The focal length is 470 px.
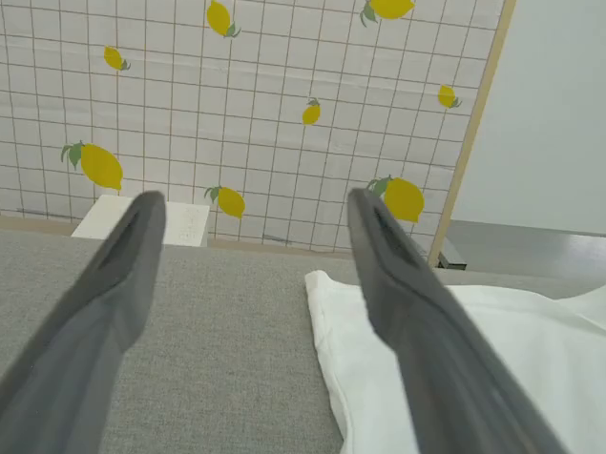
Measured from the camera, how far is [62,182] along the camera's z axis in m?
0.895

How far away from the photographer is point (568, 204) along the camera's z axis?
121.5cm

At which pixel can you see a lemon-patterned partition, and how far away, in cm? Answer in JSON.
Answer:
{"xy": [155, 66], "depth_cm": 79.2}

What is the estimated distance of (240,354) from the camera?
306 mm

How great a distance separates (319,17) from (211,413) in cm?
69.0

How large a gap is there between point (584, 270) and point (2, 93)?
53.41 inches

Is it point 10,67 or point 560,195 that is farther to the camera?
point 560,195

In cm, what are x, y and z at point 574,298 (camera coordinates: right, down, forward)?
(22.7, 5.9, 43.8)

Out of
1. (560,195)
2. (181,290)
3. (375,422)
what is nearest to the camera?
(375,422)

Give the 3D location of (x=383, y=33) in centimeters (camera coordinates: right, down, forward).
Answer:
(13.6, -33.1, 79.9)

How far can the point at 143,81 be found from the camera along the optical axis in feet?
2.635

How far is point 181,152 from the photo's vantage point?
0.881 meters

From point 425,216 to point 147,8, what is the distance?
66.0 cm

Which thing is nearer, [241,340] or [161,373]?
[161,373]

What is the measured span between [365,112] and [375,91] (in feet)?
0.136

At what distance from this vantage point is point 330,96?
2.781 feet

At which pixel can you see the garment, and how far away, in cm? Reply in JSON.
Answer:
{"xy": [584, 400], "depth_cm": 32.4}

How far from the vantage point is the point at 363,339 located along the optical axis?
1.082 feet

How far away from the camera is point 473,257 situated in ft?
3.970
